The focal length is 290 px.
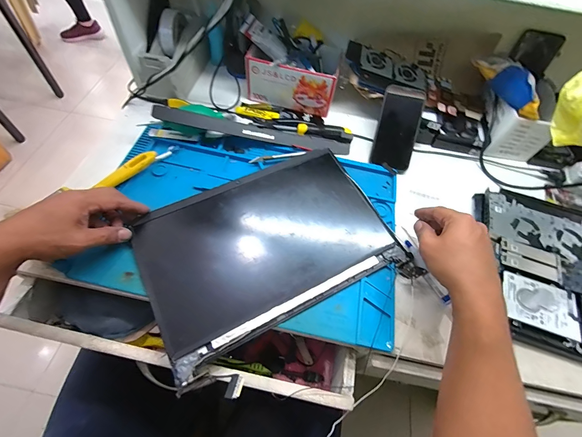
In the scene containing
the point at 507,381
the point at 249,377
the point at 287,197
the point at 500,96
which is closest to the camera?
the point at 507,381

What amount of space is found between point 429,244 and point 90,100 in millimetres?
1993

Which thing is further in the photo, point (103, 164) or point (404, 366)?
point (103, 164)

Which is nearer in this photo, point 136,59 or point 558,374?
point 558,374

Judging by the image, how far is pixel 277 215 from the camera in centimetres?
47.0

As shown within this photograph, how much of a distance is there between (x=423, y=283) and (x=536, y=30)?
1.756 feet

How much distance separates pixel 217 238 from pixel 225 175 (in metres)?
0.126

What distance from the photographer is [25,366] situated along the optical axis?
98.1 centimetres

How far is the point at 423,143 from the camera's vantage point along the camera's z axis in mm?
599

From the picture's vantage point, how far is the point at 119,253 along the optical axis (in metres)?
0.426

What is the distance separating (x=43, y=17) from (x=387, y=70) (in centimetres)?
241.6

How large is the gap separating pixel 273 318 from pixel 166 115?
38.0cm

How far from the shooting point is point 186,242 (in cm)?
44.0

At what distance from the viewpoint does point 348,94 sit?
652 mm

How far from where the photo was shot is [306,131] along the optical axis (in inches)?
22.59

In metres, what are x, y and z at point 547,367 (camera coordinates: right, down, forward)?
(0.341, 0.198, 0.392)

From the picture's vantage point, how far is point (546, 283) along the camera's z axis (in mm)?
431

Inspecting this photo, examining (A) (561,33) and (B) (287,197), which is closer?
(B) (287,197)

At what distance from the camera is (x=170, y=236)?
440mm

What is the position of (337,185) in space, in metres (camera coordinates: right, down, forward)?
(0.079, -0.057, 0.504)

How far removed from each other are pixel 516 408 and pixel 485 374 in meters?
0.032

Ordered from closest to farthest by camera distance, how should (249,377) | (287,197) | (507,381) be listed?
(507,381)
(249,377)
(287,197)

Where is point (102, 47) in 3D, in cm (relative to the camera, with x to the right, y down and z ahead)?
(-130.8, -118.8, 204.4)
